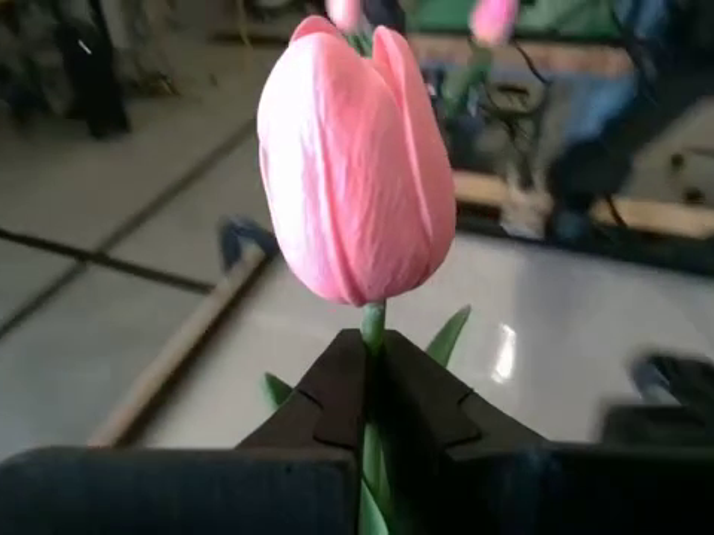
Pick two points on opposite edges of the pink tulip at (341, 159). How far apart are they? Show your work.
True span ≈ 3.3 cm
Opposite edges: (264, 178), (439, 136)
Span in pixels = √((439 - 264)² + (178 - 136)²) = 180 px
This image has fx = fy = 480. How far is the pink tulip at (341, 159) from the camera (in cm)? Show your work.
Distance from the camera = focal length × true span / span in pixels = 480 × 3.3 / 180 = 8.8 cm
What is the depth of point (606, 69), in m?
1.406
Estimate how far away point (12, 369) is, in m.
1.638
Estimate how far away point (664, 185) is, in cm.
240.1
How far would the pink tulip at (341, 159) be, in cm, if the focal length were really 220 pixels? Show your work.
Distance from the camera = focal length × true span / span in pixels = 220 × 3.3 / 180 = 4.0 cm
